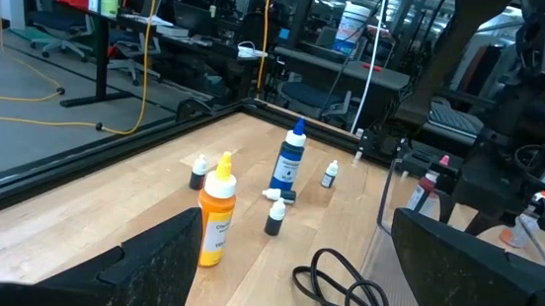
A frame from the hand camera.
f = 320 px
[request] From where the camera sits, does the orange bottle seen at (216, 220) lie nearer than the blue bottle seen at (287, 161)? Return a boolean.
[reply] True
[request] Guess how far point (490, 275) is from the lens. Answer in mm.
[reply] 63 mm
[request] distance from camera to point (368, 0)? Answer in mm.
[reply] 1416 mm
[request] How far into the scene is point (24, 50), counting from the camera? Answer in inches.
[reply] 136.1 in
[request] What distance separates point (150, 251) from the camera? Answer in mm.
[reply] 74 mm
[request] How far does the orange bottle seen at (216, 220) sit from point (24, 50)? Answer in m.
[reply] 4.324 m
